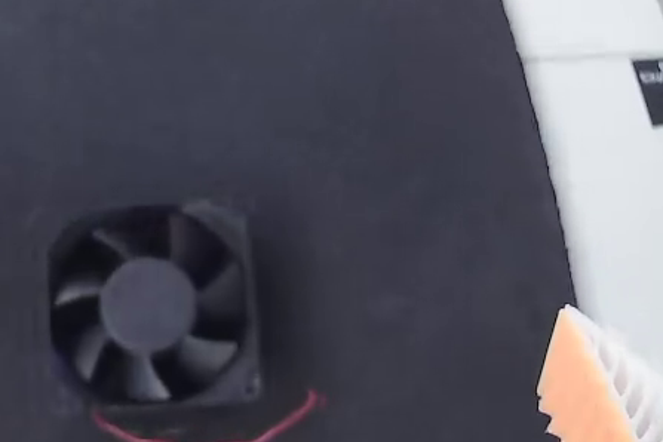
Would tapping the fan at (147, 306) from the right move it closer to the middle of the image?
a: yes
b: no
b
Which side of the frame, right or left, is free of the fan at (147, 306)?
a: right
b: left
a
